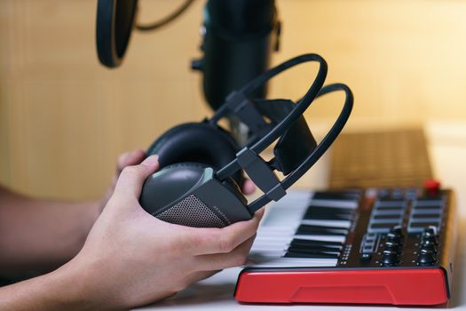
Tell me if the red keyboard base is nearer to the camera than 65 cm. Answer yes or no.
no
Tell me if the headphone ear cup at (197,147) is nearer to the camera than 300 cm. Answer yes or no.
yes
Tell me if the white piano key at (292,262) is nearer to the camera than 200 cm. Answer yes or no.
yes
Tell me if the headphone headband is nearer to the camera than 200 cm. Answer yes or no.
yes
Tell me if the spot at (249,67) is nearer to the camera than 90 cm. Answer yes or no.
no
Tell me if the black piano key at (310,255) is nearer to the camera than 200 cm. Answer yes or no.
yes
